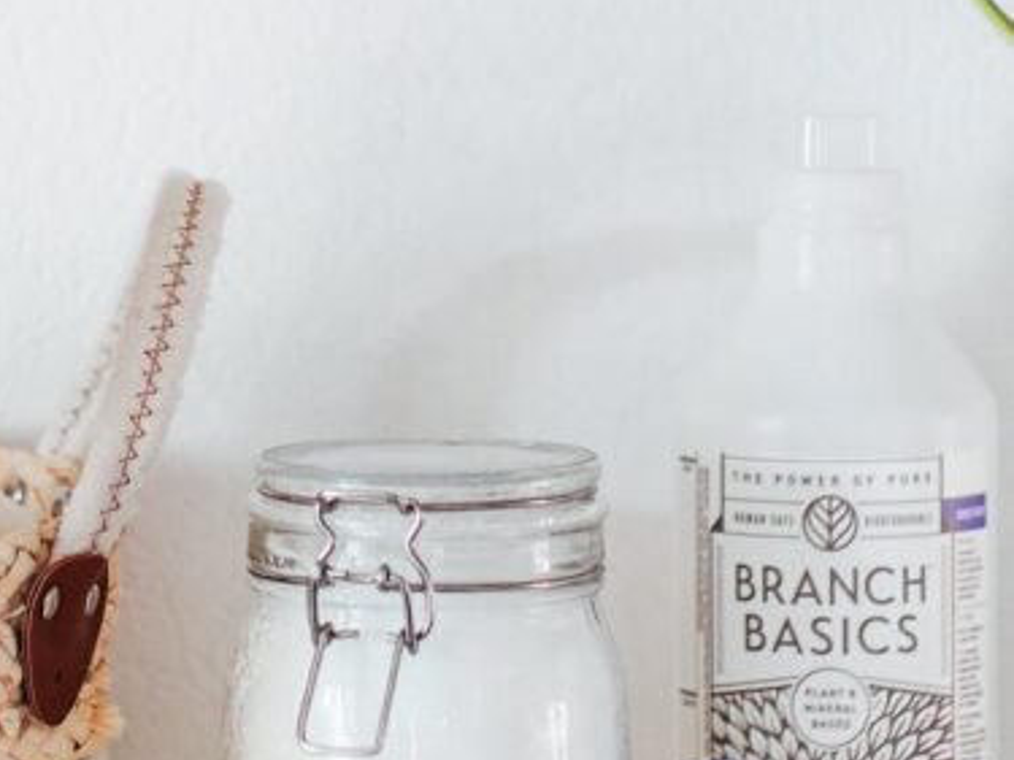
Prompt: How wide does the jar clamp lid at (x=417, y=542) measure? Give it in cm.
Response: Looks like 9.6 centimetres.

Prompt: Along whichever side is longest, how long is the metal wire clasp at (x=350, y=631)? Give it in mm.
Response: 70 millimetres or so.

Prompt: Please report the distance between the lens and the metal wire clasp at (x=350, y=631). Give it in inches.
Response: Looks like 51.2 inches.

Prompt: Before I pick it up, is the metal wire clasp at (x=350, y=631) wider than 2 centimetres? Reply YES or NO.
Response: YES

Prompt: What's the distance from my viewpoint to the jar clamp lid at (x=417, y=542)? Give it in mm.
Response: Close to 1297 millimetres.

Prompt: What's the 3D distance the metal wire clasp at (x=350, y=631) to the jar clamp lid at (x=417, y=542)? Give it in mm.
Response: I get 30 millimetres.

